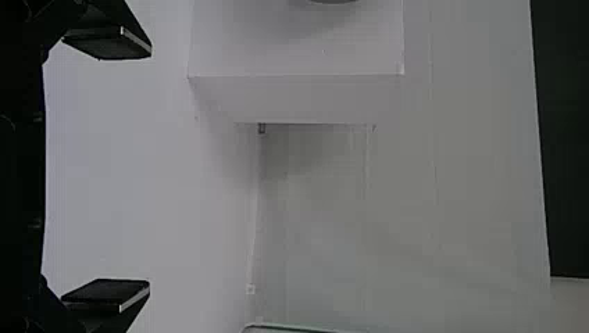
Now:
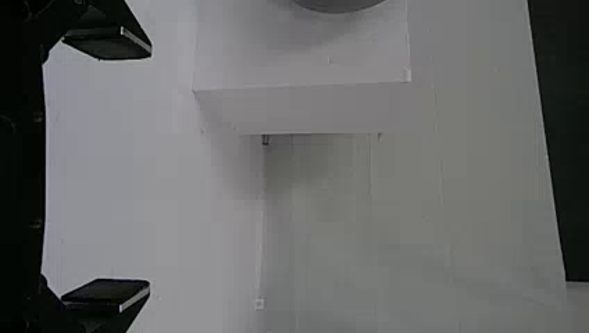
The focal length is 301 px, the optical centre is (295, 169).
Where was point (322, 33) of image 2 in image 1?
[318, 24]
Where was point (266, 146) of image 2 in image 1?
[262, 135]
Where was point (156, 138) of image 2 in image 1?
[149, 122]
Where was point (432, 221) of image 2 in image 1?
[423, 214]
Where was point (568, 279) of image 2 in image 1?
[553, 274]
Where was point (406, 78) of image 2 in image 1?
[399, 71]
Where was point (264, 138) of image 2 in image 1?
[260, 126]
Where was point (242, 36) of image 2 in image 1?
[238, 24]
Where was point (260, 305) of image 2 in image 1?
[251, 291]
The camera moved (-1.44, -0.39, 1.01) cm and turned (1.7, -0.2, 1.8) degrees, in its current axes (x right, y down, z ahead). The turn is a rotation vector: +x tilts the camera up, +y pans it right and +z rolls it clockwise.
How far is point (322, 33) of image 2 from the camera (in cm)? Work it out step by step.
Same point in image 1: (318, 24)
Lens distortion: small
Corrected for the turn = (318, 24) rotated by (-1.7, 0.2, -1.8) degrees = (314, 34)
Shift in x = 314 − 322 = -8 px, too small to triangulate
Depth by eye ≈ 55.3 cm
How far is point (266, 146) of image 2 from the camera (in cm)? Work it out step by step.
Same point in image 1: (262, 135)
Lens distortion: small
Corrected for the turn = (262, 135) rotated by (-1.7, 0.2, -1.8) degrees = (262, 145)
Shift in x = 262 − 266 = -4 px, too small to triangulate
Depth by eye ≈ 112.6 cm
